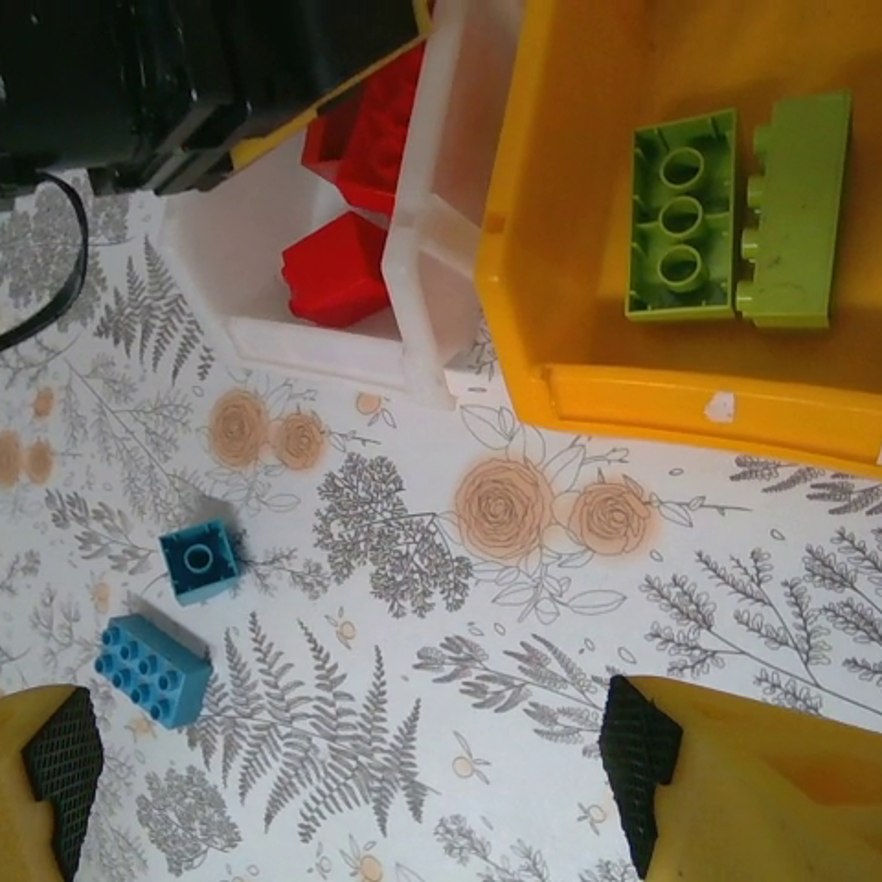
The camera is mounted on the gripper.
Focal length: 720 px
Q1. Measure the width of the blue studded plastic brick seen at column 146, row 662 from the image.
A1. Approx. 3.6 cm.

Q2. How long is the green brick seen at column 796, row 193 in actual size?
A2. Approx. 6.6 cm.

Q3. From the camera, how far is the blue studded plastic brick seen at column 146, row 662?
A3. Approx. 36.1 cm.

